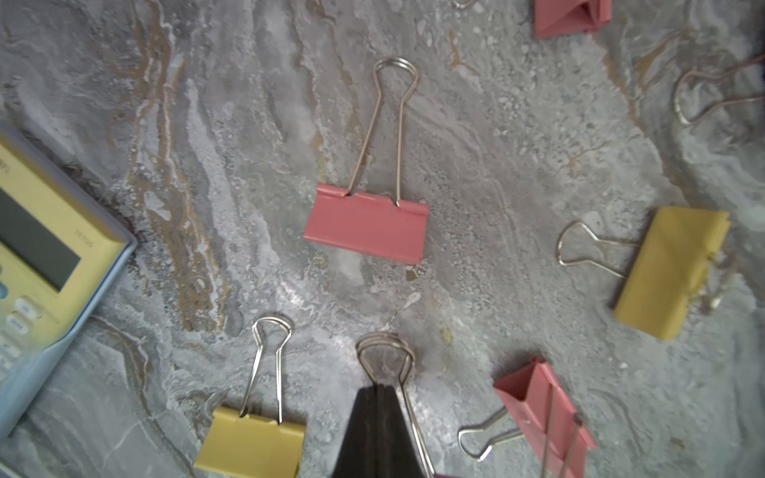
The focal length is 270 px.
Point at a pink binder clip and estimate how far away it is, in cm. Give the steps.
Pixel: (362, 223)
Edges: (361, 252), (406, 60)
Size in pixels = sqrt((406 - 361)^2 + (252 - 60)^2) = 197 px
Physical size ≈ 7.8 cm
Distance = focal length * physical size / size in pixels = 270 * 7.8 / 197 = 10.7 cm
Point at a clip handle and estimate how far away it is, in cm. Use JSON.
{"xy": [283, 322], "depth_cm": 13.4}
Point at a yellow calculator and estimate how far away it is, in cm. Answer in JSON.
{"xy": [67, 246], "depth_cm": 12.2}
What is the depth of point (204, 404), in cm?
14.9
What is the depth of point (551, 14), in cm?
9.8
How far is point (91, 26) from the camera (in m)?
0.119
